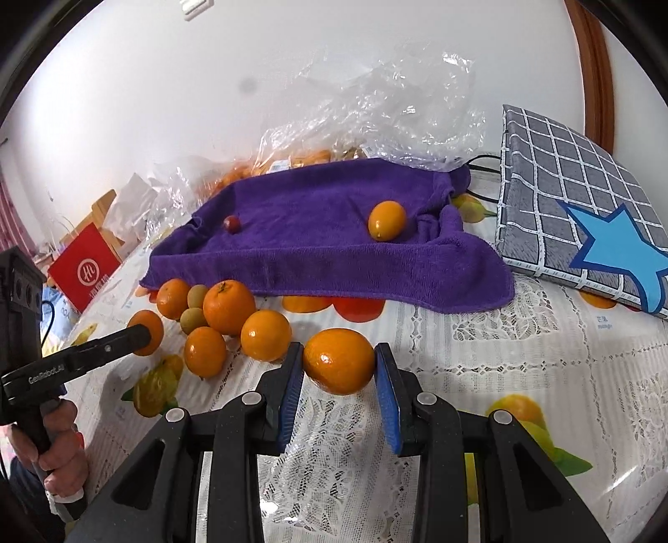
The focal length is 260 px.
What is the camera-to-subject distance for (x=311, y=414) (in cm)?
13.1

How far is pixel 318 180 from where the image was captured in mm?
346

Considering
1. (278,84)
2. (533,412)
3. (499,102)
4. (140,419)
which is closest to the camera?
(533,412)

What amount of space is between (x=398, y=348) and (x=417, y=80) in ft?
1.10

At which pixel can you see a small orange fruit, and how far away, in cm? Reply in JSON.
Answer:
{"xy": [339, 361], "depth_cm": 10.4}

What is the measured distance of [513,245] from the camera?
0.16 metres

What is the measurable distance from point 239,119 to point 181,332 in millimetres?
506

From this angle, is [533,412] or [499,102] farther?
[499,102]

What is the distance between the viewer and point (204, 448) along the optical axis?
6.3 cm

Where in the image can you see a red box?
(86,267)

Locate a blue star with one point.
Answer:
(585, 226)

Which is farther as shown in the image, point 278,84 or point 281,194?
point 278,84

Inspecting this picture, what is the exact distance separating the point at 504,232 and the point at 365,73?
40.1cm

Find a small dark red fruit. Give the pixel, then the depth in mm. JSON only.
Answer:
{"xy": [232, 224], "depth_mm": 302}

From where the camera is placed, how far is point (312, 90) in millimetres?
358

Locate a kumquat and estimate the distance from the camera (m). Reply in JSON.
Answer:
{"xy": [387, 220], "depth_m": 0.210}

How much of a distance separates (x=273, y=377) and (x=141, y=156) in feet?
2.97

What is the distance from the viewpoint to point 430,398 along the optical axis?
0.08 meters

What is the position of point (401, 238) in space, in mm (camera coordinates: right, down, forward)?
(55, -41, 220)

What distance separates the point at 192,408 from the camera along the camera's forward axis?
0.471 ft

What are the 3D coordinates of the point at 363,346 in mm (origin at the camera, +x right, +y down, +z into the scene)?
(11, 27, 111)

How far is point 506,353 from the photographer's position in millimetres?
127
